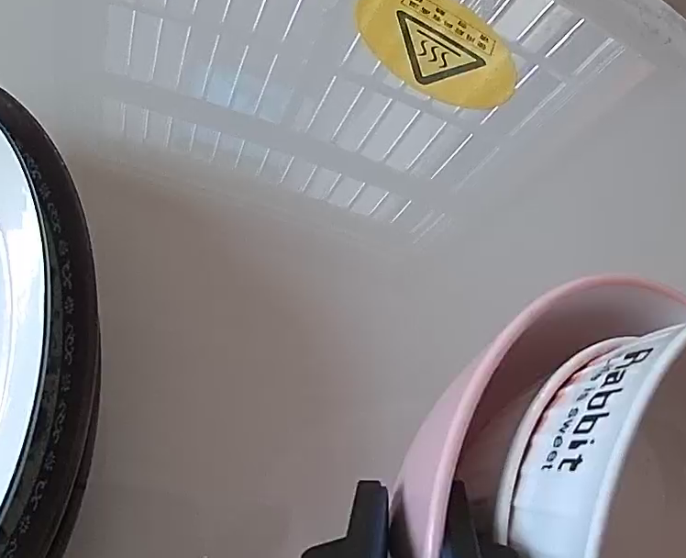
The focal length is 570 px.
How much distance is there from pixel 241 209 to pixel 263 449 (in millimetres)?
85

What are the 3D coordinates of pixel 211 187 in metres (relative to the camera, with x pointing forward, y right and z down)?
(0.200, -0.048, -0.034)

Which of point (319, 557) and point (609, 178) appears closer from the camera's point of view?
point (319, 557)

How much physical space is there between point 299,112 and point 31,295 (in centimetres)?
14.0

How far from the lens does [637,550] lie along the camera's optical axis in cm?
13.3

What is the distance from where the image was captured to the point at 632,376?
9.2 cm

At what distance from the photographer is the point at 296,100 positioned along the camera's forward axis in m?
0.23

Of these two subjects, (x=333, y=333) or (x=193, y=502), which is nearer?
(x=193, y=502)

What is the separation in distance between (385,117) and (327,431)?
141 mm

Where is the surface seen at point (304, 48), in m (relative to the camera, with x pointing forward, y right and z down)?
(0.247, -0.020, -0.108)

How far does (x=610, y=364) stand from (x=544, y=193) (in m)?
0.18

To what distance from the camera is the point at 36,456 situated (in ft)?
0.37

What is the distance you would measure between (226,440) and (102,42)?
17.1cm

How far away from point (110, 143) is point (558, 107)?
243 mm

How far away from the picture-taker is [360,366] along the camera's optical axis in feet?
0.63

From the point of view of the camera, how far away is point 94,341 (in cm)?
13.8

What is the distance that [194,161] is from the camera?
0.662 ft

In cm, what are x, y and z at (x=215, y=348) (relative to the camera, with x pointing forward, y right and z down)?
(17.6, -4.1, 2.1)

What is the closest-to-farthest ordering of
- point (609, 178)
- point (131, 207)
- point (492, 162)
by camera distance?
1. point (131, 207)
2. point (492, 162)
3. point (609, 178)

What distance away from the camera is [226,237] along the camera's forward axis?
194mm

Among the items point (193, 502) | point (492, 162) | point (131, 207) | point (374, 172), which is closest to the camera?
point (193, 502)

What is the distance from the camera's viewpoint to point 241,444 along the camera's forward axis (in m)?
0.17

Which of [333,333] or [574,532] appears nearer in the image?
[574,532]
